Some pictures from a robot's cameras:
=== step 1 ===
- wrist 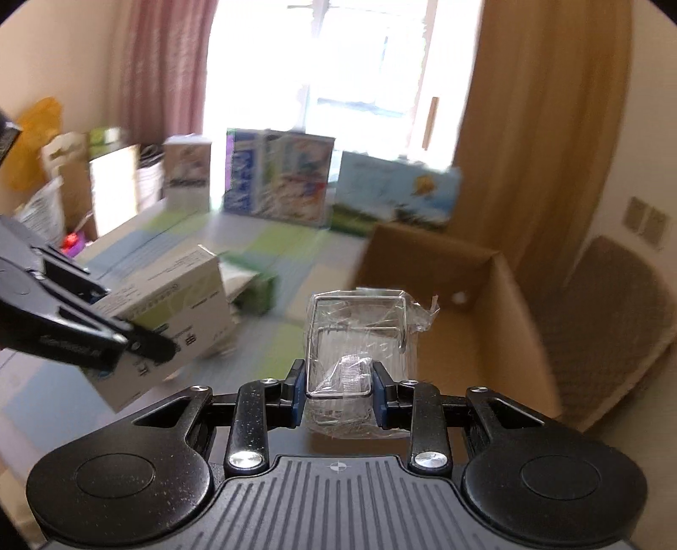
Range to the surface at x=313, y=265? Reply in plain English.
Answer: Estimated at 0.594 meters.
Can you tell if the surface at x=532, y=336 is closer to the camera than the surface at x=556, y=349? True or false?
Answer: true
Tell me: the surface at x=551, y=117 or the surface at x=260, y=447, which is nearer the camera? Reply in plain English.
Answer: The surface at x=260, y=447 sits closer.
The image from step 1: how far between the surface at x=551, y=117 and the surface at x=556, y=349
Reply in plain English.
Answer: Around 0.624 meters, point to point.
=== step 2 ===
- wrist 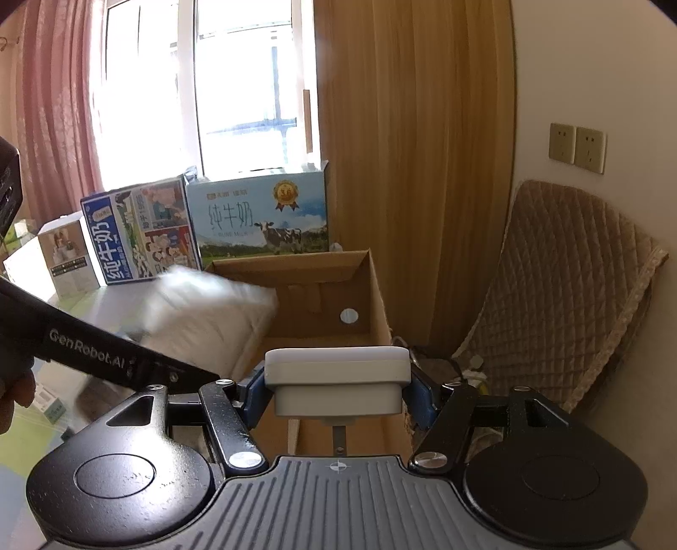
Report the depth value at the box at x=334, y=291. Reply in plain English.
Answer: About 0.408 meters.
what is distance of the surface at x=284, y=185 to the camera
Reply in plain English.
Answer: Roughly 0.534 meters.
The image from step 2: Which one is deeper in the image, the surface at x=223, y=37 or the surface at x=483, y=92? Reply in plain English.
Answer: I'd go with the surface at x=223, y=37.
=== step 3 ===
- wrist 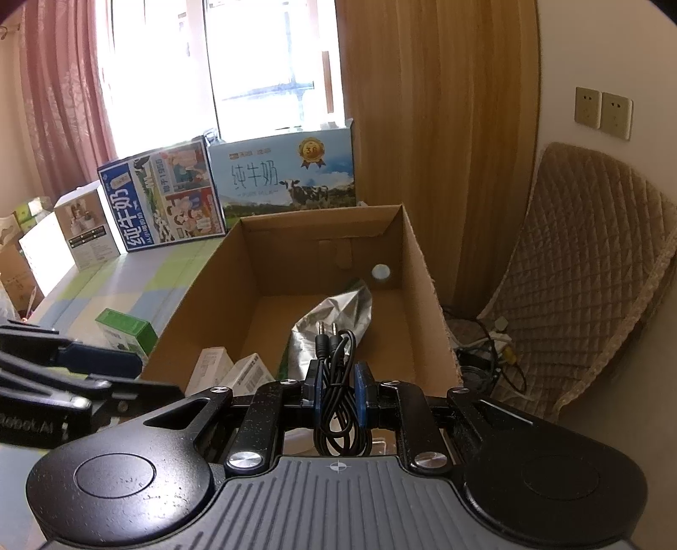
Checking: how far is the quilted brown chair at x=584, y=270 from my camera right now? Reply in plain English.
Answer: 0.471 meters.
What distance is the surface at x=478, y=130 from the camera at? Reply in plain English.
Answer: I'd say 0.618 meters.
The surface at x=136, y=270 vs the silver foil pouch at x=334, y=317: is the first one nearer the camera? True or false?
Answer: false
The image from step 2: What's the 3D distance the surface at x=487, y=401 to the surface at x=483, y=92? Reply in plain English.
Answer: It's about 0.775 meters.
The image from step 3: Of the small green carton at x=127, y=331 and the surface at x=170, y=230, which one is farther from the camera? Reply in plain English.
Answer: Farther: the surface at x=170, y=230
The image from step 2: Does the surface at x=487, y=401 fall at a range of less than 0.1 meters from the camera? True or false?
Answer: true
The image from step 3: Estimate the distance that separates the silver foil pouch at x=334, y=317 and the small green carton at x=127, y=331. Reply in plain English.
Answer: Looks like 0.266 meters.
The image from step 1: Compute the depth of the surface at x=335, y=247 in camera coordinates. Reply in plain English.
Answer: Close to 0.666 meters.
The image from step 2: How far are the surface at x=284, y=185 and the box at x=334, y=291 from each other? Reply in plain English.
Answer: approx 0.242 meters
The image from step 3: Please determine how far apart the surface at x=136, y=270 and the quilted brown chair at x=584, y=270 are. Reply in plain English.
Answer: Somewhere around 0.895 meters.
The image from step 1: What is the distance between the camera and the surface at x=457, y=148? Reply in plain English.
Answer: The surface at x=457, y=148 sits about 0.683 meters away.
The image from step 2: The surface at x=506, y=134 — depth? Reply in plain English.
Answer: The depth is 0.640 meters.
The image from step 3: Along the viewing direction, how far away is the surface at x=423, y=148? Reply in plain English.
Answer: Close to 0.644 meters.
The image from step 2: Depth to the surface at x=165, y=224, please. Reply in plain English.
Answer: Estimated at 0.567 meters.
